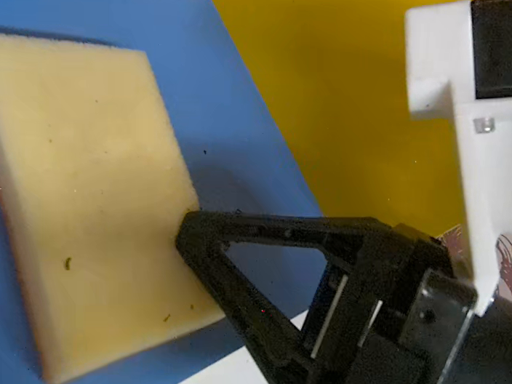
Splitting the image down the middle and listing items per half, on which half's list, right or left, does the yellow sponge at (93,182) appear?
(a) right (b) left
(b)
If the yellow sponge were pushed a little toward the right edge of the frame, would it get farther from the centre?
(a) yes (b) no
(b)
